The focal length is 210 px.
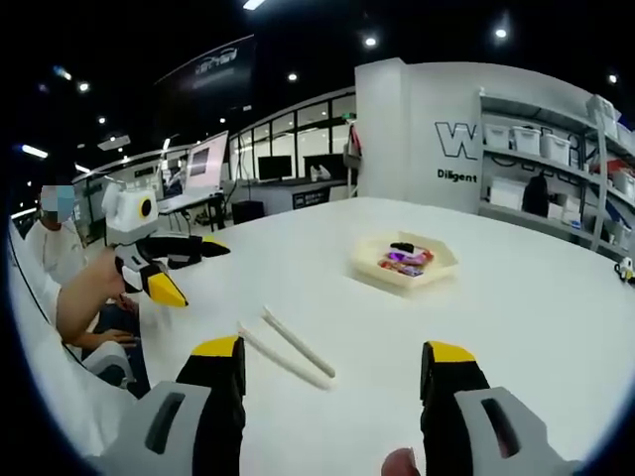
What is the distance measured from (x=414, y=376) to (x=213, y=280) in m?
0.370

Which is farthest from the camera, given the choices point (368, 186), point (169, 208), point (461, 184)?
point (368, 186)

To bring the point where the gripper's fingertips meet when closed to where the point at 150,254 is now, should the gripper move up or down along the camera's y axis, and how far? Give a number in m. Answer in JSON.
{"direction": "up", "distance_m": 0.047}

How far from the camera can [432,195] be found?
2.578 m

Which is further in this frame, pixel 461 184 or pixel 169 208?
pixel 461 184

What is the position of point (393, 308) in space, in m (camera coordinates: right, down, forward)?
(0.090, 0.086, 0.280)

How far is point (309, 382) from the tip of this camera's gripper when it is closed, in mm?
95

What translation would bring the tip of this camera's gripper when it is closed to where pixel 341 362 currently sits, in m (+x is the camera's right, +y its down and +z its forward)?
(0.001, 0.065, 0.070)

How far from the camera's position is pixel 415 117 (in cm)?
232.5

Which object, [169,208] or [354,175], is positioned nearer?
[169,208]

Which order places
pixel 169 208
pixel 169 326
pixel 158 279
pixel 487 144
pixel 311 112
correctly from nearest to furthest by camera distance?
pixel 158 279 → pixel 169 326 → pixel 169 208 → pixel 487 144 → pixel 311 112

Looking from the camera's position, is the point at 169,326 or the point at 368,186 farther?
the point at 368,186

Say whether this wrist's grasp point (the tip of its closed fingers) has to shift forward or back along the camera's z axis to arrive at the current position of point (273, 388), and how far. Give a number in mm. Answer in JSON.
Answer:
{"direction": "forward", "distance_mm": 37}

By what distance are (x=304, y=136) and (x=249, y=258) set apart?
4652 mm

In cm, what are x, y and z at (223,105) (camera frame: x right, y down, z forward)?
(-39.3, -52.8, 57.1)

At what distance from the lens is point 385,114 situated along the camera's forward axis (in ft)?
7.786

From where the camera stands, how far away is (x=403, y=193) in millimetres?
2647

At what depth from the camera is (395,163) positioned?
2.541m

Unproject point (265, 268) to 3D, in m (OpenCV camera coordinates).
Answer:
(-0.130, 0.041, 0.408)

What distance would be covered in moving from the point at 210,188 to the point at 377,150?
97.53 inches

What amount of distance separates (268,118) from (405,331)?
6.052 m

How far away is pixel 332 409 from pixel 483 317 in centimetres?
24.1

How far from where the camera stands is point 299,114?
13.751 ft

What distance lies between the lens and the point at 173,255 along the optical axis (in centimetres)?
23.2

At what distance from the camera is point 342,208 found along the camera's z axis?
3.097 feet

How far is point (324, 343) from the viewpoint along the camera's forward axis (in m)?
0.225

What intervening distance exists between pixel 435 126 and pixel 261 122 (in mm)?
4774
